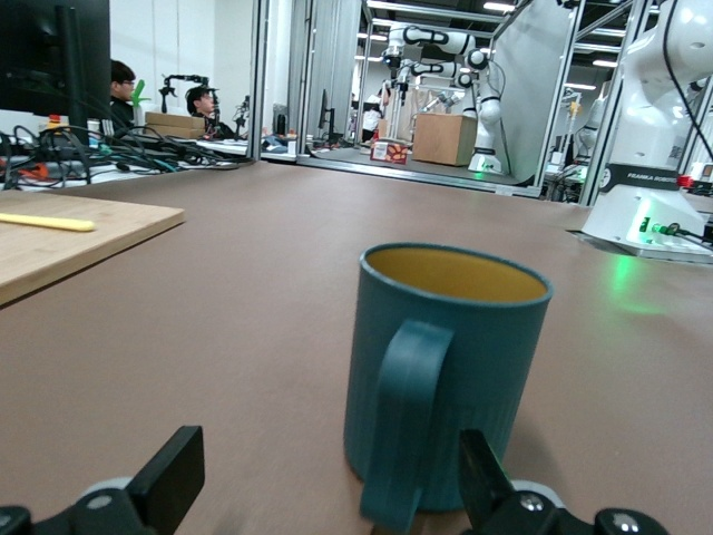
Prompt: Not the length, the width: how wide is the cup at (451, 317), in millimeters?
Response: 70 mm

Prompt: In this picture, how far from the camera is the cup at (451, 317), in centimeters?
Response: 14.6 cm

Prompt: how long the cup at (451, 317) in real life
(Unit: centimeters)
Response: 11.8 cm

